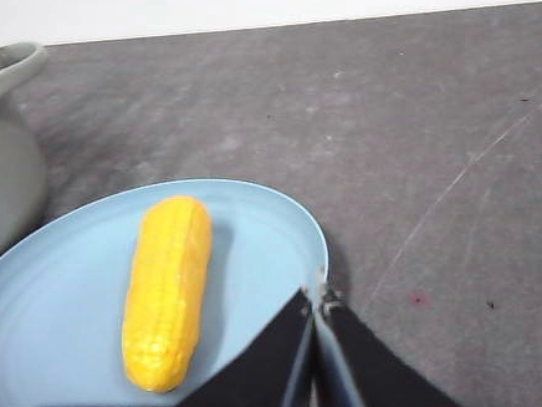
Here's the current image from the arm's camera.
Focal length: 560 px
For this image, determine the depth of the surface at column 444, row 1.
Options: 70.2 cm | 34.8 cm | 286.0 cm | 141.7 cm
70.2 cm
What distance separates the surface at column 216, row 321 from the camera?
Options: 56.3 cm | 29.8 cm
29.8 cm
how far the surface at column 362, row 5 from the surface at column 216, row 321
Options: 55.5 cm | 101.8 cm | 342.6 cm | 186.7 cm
55.5 cm
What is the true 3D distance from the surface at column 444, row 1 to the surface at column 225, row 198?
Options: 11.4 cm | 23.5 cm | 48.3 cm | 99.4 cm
48.3 cm
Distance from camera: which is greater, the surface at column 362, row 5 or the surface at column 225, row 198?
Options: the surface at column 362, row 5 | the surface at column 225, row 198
the surface at column 362, row 5
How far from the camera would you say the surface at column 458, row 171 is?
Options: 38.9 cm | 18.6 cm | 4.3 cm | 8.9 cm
38.9 cm
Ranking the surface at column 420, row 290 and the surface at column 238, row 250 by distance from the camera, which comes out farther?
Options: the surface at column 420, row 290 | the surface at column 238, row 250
the surface at column 238, row 250
